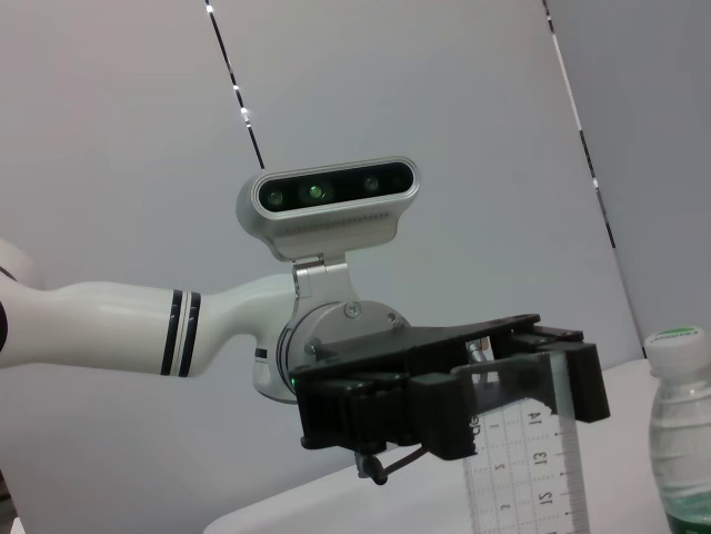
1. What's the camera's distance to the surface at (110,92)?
790 mm.
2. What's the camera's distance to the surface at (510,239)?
873 mm.
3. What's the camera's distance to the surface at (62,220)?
787 mm.
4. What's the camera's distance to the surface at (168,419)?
818 mm.
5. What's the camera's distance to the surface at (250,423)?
836 mm.
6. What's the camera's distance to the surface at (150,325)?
450 mm.
